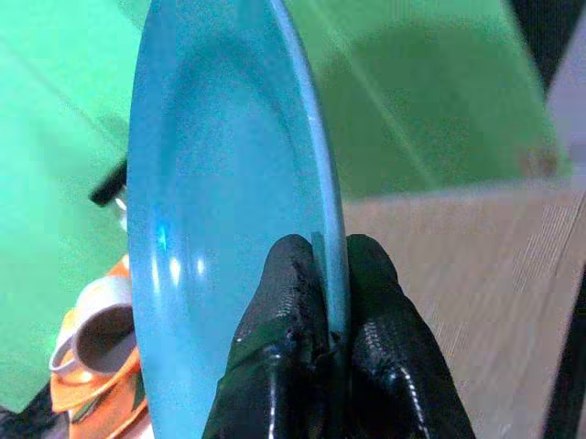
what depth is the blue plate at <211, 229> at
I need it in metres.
roughly 0.18 metres
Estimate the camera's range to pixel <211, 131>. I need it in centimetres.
roughly 16 centimetres
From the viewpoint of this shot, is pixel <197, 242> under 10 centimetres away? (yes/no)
no
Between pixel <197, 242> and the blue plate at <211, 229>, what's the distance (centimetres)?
roughly 2 centimetres
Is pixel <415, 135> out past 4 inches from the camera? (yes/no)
yes
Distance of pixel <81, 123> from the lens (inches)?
roughly 24 inches
